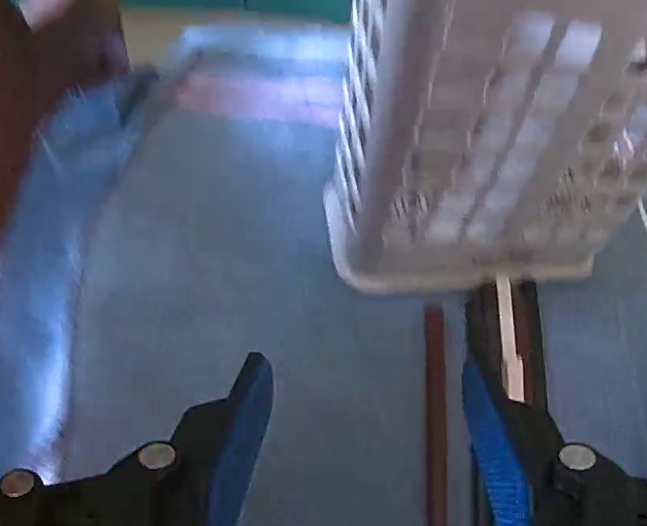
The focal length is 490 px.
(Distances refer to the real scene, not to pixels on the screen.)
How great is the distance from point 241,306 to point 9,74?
0.406 feet

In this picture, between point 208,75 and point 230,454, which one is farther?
point 208,75

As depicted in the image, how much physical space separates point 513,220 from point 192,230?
0.133m

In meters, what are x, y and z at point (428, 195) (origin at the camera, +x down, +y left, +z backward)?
(-0.024, -0.037, -0.168)

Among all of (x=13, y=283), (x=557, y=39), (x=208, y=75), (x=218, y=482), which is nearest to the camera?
(x=218, y=482)

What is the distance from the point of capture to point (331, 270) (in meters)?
0.208

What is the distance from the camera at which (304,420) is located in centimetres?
16.6

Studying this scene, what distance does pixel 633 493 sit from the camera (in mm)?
61

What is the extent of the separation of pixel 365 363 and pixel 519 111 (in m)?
0.107

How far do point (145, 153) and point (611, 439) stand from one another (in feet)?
0.793

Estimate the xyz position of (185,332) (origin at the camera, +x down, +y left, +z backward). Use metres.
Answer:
(0.026, 0.051, -0.175)

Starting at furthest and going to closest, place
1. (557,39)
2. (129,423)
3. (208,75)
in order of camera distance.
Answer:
(208,75) → (129,423) → (557,39)

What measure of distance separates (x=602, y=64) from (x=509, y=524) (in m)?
0.129

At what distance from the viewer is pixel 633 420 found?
173mm

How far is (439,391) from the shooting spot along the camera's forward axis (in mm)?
180

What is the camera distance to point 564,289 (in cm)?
21.5

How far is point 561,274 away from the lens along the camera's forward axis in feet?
0.716

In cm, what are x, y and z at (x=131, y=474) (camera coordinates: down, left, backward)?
(3.6, 3.3, -7.2)

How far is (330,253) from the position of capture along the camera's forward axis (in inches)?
8.41

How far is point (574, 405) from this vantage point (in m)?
0.177

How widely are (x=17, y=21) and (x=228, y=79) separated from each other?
0.140 metres

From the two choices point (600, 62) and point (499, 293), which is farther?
point (499, 293)

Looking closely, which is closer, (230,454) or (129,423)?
(230,454)
